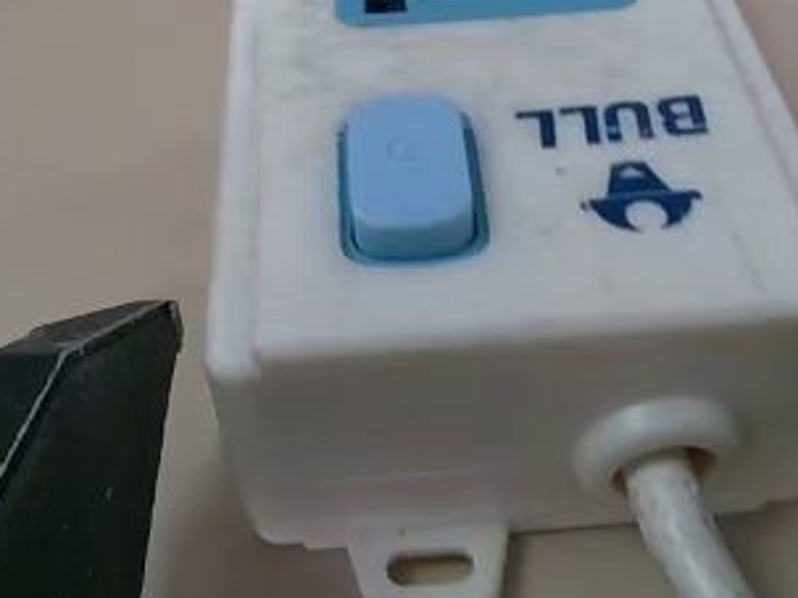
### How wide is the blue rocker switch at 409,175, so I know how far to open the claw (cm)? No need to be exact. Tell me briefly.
About 1 centimetre across.

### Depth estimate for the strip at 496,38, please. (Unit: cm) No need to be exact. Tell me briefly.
The strip at 496,38 sits about 11 centimetres away.

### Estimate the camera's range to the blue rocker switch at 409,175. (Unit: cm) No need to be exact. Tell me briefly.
Roughly 9 centimetres from the viewpoint.

